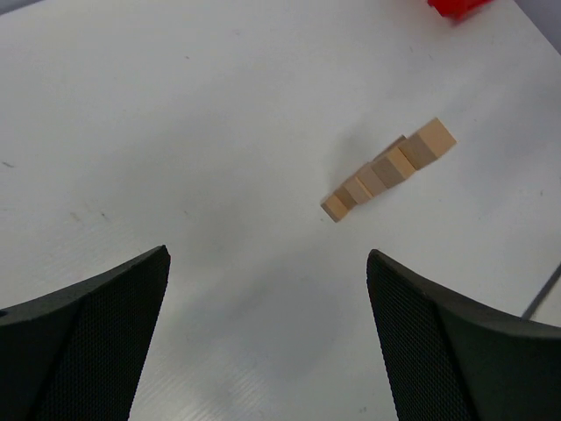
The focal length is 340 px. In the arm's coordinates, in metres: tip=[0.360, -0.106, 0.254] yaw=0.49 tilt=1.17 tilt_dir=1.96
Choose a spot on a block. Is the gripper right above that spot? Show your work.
Block: at (431, 140)
Going straight down, the gripper lands at: (222, 288)
Offset right in the image ~ 0.167 m
Offset up in the image ~ 0.125 m
Image right, in the arm's axes = (cos(yaw), sin(yaw)) = (cos(0.49), sin(0.49)) = (0.882, 0.471)
Image up, in the arm's axes = (-sin(yaw), cos(yaw)) = (-0.471, 0.882)
Move = offset right * image right + offset up * image up = 0.167 * (0.882, 0.471) + 0.125 * (-0.471, 0.882) = (0.088, 0.189) m
New position = tip + move = (0.360, -0.106) + (0.088, 0.189) = (0.448, 0.083) m
Length of the move = sqrt(0.088**2 + 0.189**2) = 0.208 m
Lined up (within 0.02 m)? 0.208 >= 0.02, so no
